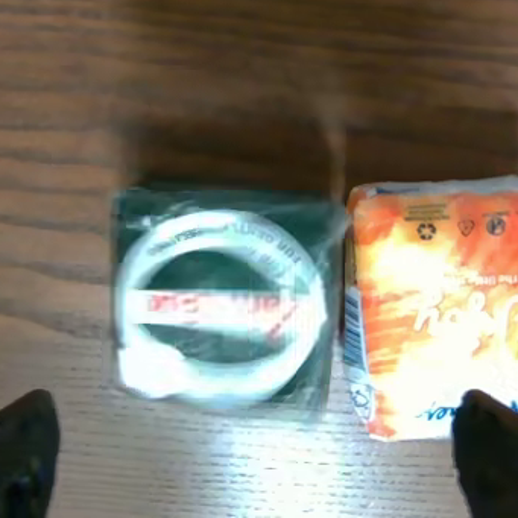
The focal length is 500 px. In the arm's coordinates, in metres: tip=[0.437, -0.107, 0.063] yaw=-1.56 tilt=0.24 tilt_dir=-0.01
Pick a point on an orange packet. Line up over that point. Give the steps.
Orange packet: pixel (451, 324)
Where the gripper would land: (246, 332)
Offset right in the picture ≈ 0.054 m
Offset up in the picture ≈ 0.005 m
Picture right, in the arm's axes = (cos(yaw), sin(yaw)) = (cos(-1.56), sin(-1.56)) = (0.011, -1.000)
Picture up, in the arm's axes = (-sin(yaw), cos(yaw)) = (1.000, 0.011)
Move = offset right · picture right + offset up · picture up = 0.054 · (0.011, -1.000) + 0.005 · (1.000, 0.011) = (0.006, -0.054) m
New position = tip + move = (0.437, -0.107) + (0.006, -0.054) = (0.443, -0.161) m
Distance to move = √(0.006² + (-0.054)²) = 0.054 m
Already lined up (within 0.02 m)? 0.054 ≥ 0.02, so no
